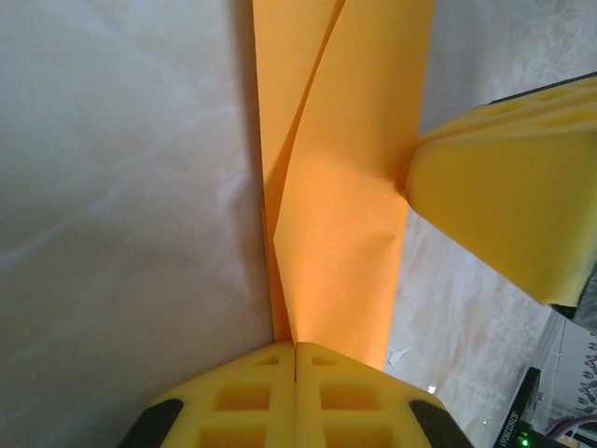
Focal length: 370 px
Estimate the camera's range to the pale bench near [121, 187]. I need it in cm. 5.9 centimetres
Estimate the camera's range to pixel [476, 402]. I need it in cm. 25.6 centimetres
Estimate the camera's range to pixel [381, 277]. I need it in cm. 11.0 centimetres
